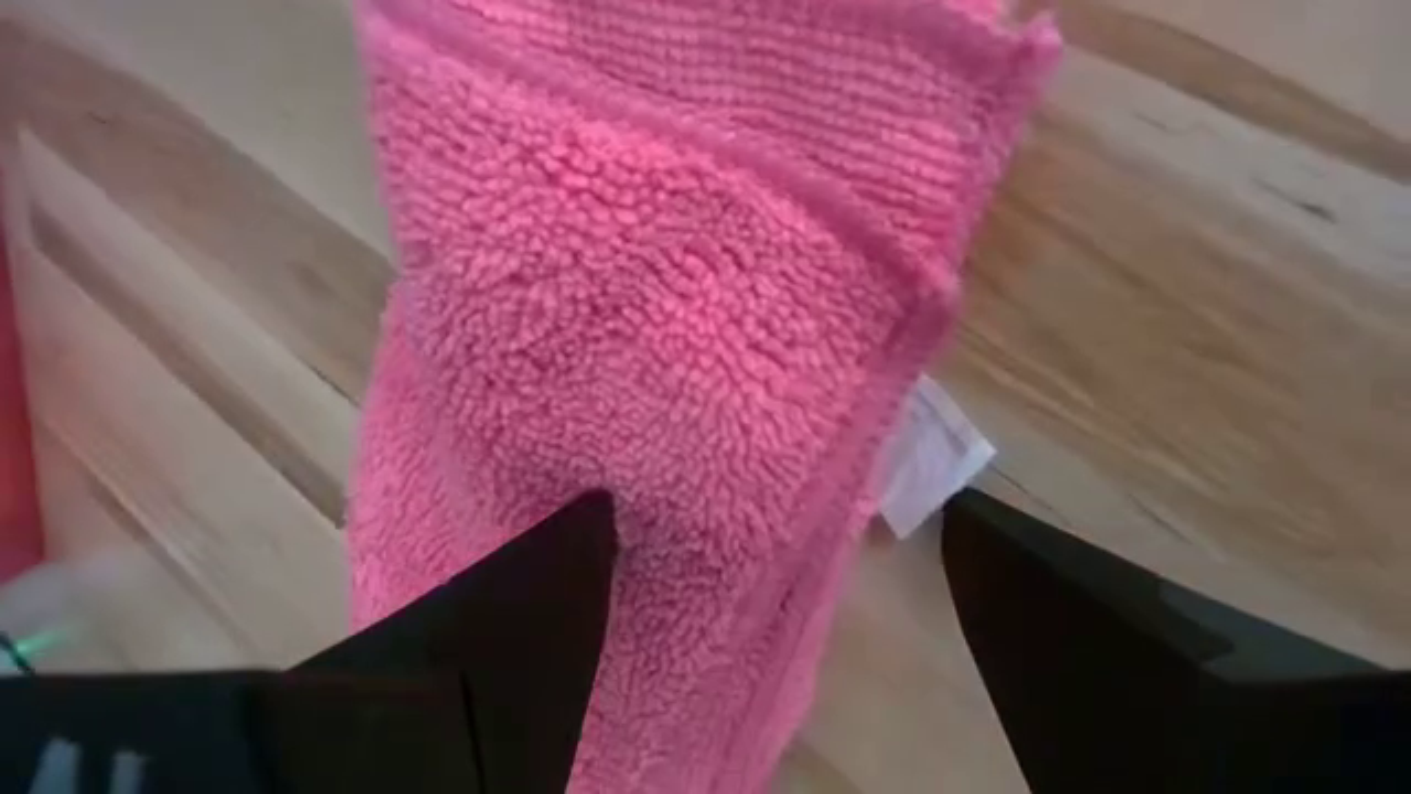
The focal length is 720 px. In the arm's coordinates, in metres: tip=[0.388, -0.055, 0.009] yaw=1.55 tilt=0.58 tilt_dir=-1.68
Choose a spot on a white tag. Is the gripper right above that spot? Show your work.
White tag: pixel (938, 451)
Where the gripper would land: (811, 502)
Error right in the picture ≈ 0.018 m
Error up in the picture ≈ 0.010 m
Picture right, in the arm's axes = (cos(yaw), sin(yaw)) = (cos(1.55), sin(1.55)) = (0.021, 1.000)
Picture up, in the arm's axes = (-sin(yaw), cos(yaw)) = (-1.000, 0.021)
Move = error right × picture right + error up × picture up = 0.018 × (0.021, 1.000) + 0.010 × (-1.000, 0.021) = (-0.010, 0.018) m
Target = tip + move = (0.388, -0.055) + (-0.010, 0.018) = (0.378, -0.037) m
Length of the move = √((-0.010)² + 0.018²) = 0.021 m
Lined up (within 0.02 m)? 0.021 ≥ 0.02, so no
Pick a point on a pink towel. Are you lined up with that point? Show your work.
Pink towel: pixel (693, 173)
Where the gripper would land: (811, 502)
Error right in the picture ≈ -0.021 m
Error up in the picture ≈ 0.051 m
Picture right, in the arm's axes = (cos(yaw), sin(yaw)) = (cos(1.55), sin(1.55)) = (0.021, 1.000)
Picture up, in the arm's axes = (-sin(yaw), cos(yaw)) = (-1.000, 0.021)
Move = error right × picture right + error up × picture up = -0.021 × (0.021, 1.000) + 0.051 × (-1.000, 0.021) = (-0.051, -0.020) m
Target = tip + move = (0.388, -0.055) + (-0.051, -0.020) = (0.337, -0.075) m
Length of the move = √((-0.051)² + (-0.020)²) = 0.055 m
Lined up (within 0.02 m)? 0.055 ≥ 0.02, so no
